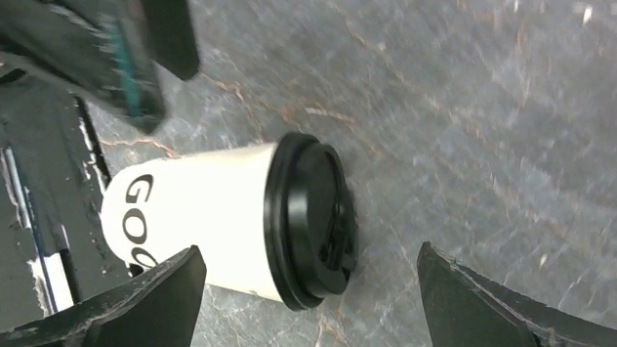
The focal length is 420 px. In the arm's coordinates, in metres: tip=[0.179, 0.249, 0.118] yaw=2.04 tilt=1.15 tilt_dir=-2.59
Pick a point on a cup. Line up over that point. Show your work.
Cup: pixel (254, 202)
Going straight down, the gripper lands at: (333, 272)
Gap right in the picture ~ -0.031 m
Gap up in the picture ~ 0.028 m
Picture right, in the arm's axes = (cos(yaw), sin(yaw)) = (cos(2.04), sin(2.04)) = (-0.452, 0.892)
Picture up, in the arm's axes = (-sin(yaw), cos(yaw)) = (-0.892, -0.452)
Move = gap right * picture right + gap up * picture up = -0.031 * (-0.452, 0.892) + 0.028 * (-0.892, -0.452) = (-0.011, -0.040) m
Goal = tip + move = (0.179, 0.249) + (-0.011, -0.040) = (0.168, 0.209) m
Length of the move = sqrt((-0.011)**2 + (-0.040)**2) = 0.041 m
Already lined up (within 0.02 m)? 0.041 >= 0.02, so no
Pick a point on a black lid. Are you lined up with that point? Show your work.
Black lid: pixel (308, 206)
Going straight down, the gripper lands at: (333, 272)
Gap right in the picture ~ -0.007 m
Gap up in the picture ~ 0.027 m
Picture right, in the arm's axes = (cos(yaw), sin(yaw)) = (cos(2.04), sin(2.04)) = (-0.452, 0.892)
Picture up, in the arm's axes = (-sin(yaw), cos(yaw)) = (-0.892, -0.452)
Move = gap right * picture right + gap up * picture up = -0.007 * (-0.452, 0.892) + 0.027 * (-0.892, -0.452) = (-0.021, -0.018) m
Goal = tip + move = (0.179, 0.249) + (-0.021, -0.018) = (0.158, 0.231) m
Length of the move = sqrt((-0.021)**2 + (-0.018)**2) = 0.028 m
Lined up (within 0.02 m)? 0.028 >= 0.02, so no
